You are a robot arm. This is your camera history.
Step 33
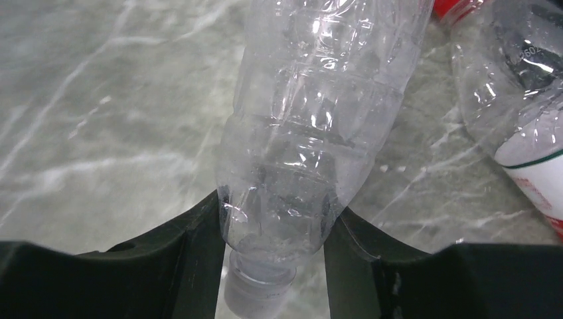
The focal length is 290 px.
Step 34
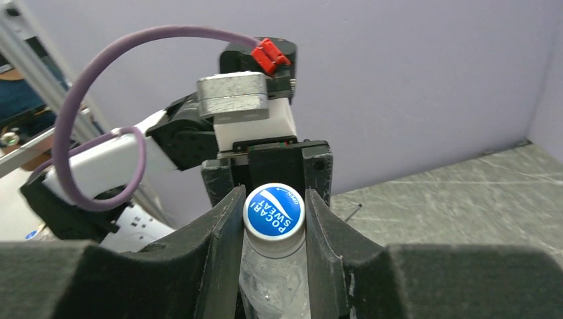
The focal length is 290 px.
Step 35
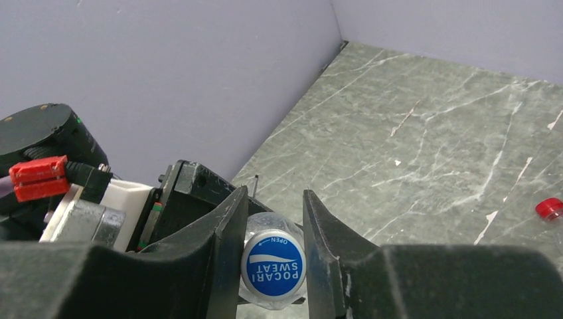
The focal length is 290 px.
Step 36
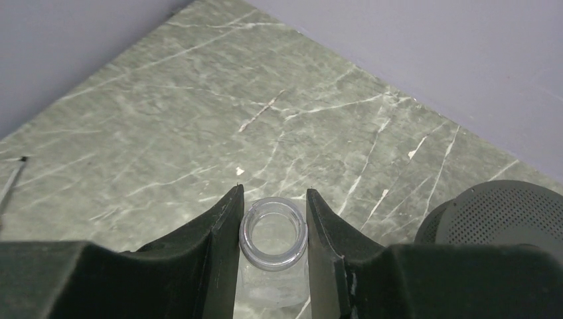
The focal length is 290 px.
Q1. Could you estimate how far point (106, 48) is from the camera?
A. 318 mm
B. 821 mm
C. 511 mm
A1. C.

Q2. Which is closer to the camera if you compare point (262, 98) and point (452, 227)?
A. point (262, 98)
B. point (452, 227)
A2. B.

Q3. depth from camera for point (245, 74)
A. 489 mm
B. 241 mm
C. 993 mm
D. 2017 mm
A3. A.

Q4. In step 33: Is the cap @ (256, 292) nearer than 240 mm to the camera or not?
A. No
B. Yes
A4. B.

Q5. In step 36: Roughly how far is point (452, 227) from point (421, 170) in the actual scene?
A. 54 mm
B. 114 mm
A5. B.

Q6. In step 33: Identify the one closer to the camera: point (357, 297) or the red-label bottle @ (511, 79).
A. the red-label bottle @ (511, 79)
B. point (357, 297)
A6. B.

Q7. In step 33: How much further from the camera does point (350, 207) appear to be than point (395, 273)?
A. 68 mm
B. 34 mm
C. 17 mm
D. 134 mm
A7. D.

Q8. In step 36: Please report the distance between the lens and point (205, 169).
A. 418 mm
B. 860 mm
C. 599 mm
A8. A.

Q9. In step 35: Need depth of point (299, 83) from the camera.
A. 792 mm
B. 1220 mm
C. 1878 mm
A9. A.

